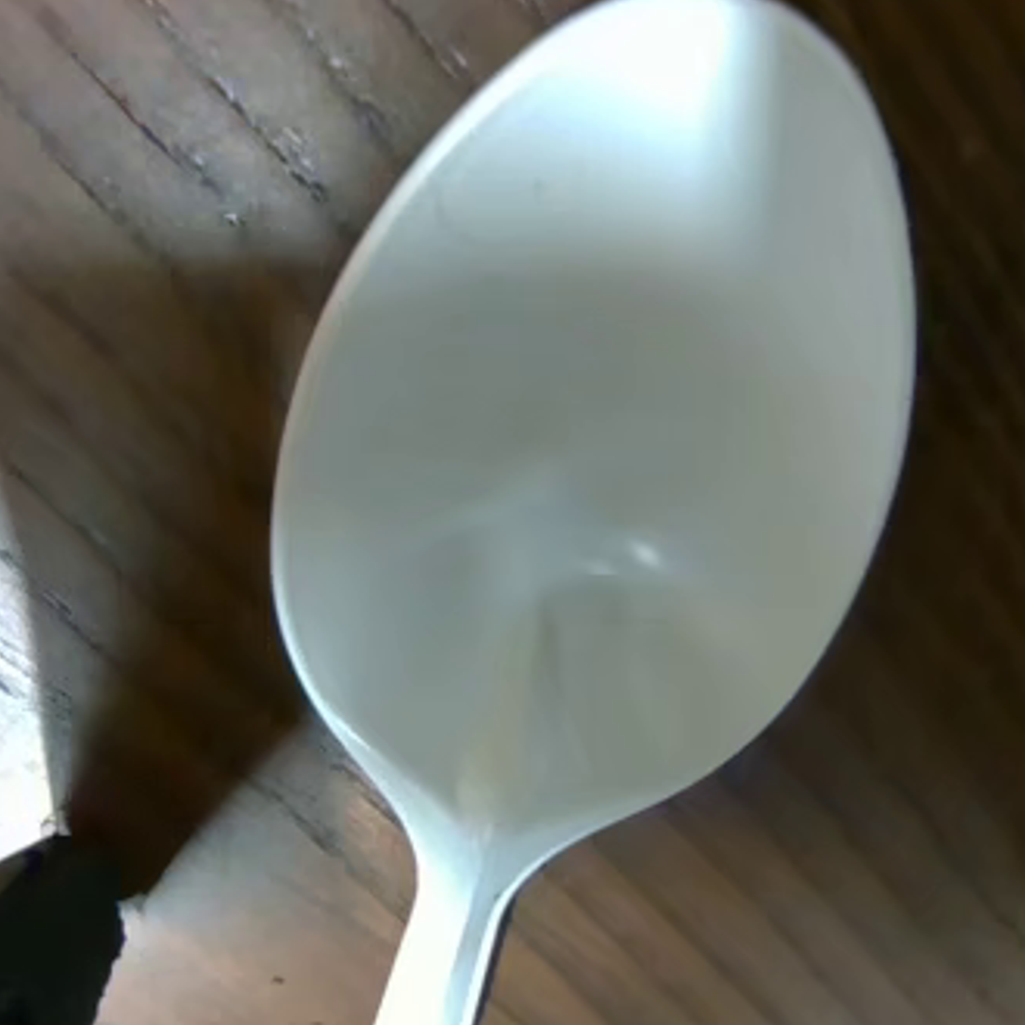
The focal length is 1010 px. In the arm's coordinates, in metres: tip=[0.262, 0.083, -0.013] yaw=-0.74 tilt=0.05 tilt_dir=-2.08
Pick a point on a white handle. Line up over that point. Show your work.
White handle: pixel (455, 927)
Going straight down, the gripper lands at: (566, 882)
Offset right in the picture ≈ -0.011 m
Offset up in the picture ≈ 0.000 m
Picture right, in the arm's axes = (cos(yaw), sin(yaw)) = (cos(-0.74), sin(-0.74)) = (0.738, -0.674)
Picture up, in the arm's axes = (-sin(yaw), cos(yaw)) = (0.674, 0.738)
Move = offset right * picture right + offset up * picture up = -0.011 * (0.738, -0.674) + 0.000 * (0.674, 0.738) = (-0.008, 0.007) m
Target = tip + move = (0.262, 0.083) + (-0.008, 0.007) = (0.254, 0.090) m
Length of the move = sqrt((-0.008)^2 + 0.007^2) = 0.011 m
Lined up already (within 0.02 m)? 0.011 < 0.02, so yes
